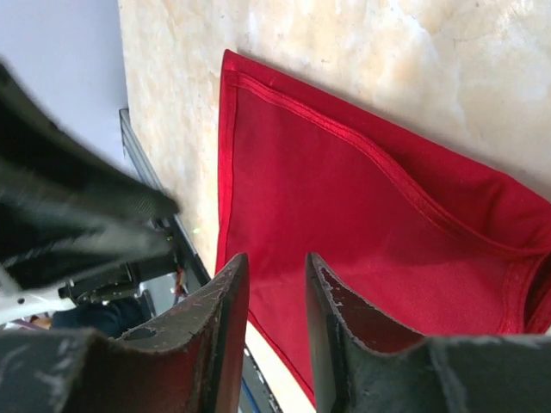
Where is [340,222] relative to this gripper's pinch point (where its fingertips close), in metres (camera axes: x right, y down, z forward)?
(0.035, -0.013, 0.056)

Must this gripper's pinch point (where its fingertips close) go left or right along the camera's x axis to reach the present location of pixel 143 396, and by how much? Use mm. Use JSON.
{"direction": "left", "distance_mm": 16}

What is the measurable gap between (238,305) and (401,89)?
111 mm

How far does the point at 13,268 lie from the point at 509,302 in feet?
0.741

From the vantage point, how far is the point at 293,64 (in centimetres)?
21.3

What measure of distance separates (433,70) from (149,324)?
0.130 m

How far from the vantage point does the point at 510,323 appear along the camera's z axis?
0.128 meters

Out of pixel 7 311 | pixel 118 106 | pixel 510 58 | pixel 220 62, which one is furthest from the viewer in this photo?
pixel 118 106

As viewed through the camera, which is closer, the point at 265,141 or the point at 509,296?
the point at 509,296

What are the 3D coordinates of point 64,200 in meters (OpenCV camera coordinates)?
(-0.103, -0.003, 0.183)

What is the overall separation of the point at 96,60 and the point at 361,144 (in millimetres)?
589

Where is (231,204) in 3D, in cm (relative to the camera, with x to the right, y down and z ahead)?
(-3.7, -0.2, 31.1)

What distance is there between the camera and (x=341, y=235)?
0.206 m

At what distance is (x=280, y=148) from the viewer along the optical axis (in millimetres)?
239

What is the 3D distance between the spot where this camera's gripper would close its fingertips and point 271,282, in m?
0.151

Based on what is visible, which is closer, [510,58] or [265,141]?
[510,58]

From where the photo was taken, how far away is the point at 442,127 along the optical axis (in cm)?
14.1

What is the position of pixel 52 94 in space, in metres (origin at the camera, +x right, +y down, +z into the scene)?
(-0.360, -0.182, 0.610)

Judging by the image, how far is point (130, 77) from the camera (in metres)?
0.563

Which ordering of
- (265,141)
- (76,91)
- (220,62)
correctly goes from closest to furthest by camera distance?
(265,141)
(220,62)
(76,91)

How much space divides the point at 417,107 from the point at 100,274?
0.433 metres

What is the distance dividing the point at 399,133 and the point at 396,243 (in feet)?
0.164

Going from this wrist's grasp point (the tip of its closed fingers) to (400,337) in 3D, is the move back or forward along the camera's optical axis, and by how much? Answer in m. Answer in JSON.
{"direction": "back", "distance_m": 0.080}

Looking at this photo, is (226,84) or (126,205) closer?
(126,205)

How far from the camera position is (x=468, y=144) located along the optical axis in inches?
5.26

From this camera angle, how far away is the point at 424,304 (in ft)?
0.554

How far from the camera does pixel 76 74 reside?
607mm
